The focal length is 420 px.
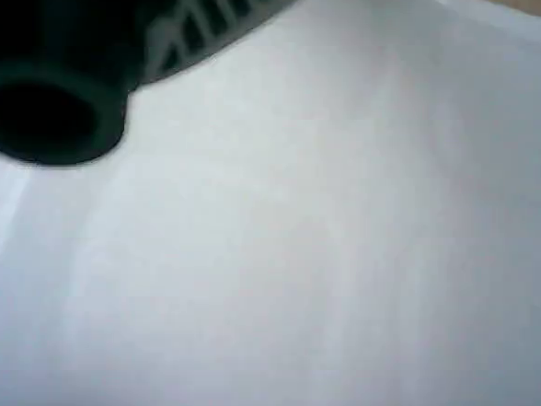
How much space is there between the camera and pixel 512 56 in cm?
17.9

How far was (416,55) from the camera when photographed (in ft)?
0.587

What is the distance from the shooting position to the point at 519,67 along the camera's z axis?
180 mm

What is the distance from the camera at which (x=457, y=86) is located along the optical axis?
7.25 inches

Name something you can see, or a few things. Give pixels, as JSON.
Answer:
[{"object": "sleeve", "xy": [48, 116]}]

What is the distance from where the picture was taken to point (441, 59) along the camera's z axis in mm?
180

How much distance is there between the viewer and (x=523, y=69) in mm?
181

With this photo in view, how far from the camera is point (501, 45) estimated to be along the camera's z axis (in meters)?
0.177
